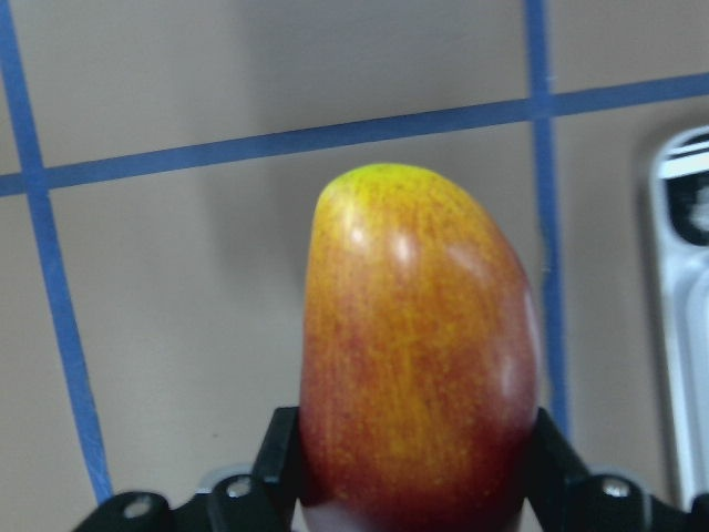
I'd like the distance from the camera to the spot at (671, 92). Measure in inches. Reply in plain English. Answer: In this image, the depth of the spot at (671, 92) is roughly 9.3in.
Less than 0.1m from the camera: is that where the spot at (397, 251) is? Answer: No
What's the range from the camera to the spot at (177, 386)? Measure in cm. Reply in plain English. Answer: The range from the camera to the spot at (177, 386) is 25.3cm.
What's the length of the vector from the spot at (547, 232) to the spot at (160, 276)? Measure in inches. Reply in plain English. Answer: The real-world distance between the spot at (547, 232) and the spot at (160, 276) is approximately 7.3in.
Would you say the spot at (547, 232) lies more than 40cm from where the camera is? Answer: No
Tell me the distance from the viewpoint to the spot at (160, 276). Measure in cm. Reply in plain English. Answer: From where the picture was taken, the spot at (160, 276) is about 24.6cm away.
